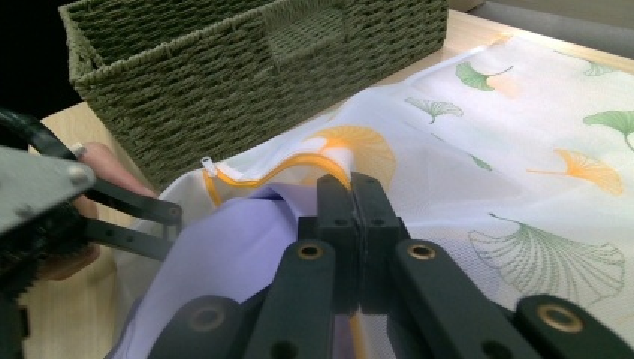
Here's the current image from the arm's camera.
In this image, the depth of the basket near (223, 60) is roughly 10.7 inches.
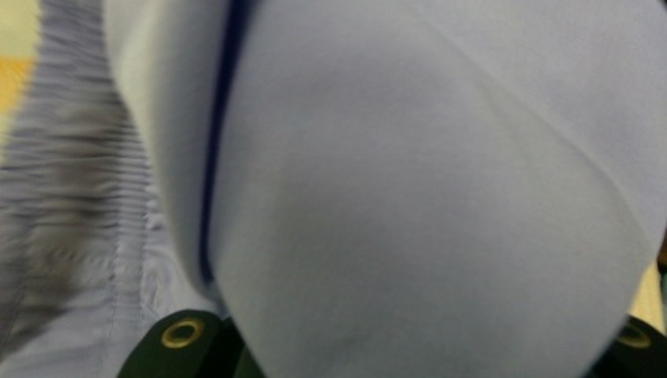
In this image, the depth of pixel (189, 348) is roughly 2.4 inches.
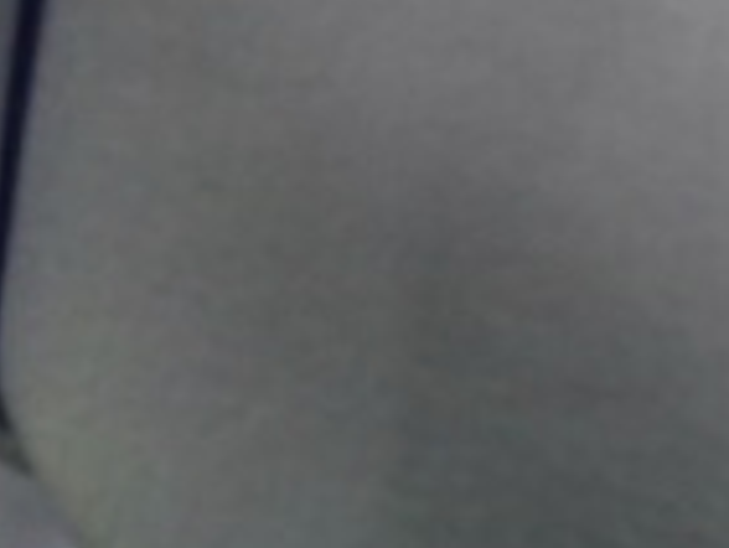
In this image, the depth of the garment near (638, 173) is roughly 2.2 inches.
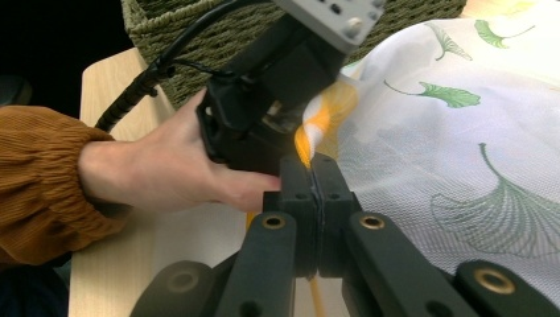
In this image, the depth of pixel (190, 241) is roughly 9.1 inches.
